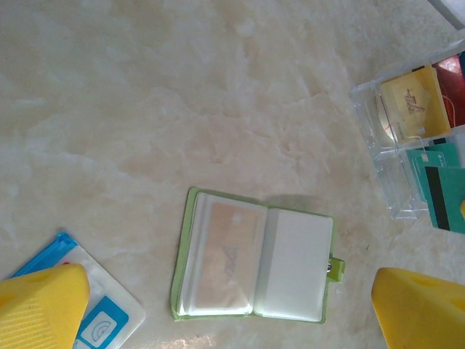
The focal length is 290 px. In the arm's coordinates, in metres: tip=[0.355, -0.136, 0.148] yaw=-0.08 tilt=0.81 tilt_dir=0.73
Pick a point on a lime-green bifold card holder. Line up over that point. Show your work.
Lime-green bifold card holder: pixel (256, 258)
Where the gripper would land: (119, 239)
Gap right in the picture: about 0.122 m
Gap up in the picture: about -0.024 m
Picture right, in the arm's axes = (cos(yaw), sin(yaw)) = (cos(-0.08), sin(-0.08)) = (0.997, -0.080)
Picture up, in the arm's axes = (-sin(yaw), cos(yaw)) = (0.080, 0.997)
Move = gap right * picture right + gap up * picture up = 0.122 * (0.997, -0.080) + (-0.024) * (0.080, 0.997) = (0.120, -0.034) m
Target = tip + move = (0.355, -0.136) + (0.120, -0.034) = (0.475, -0.170) m
Length of the move = sqrt(0.120^2 + (-0.034)^2) = 0.125 m
Lined up already (within 0.02 m)? 0.125 >= 0.02, so no
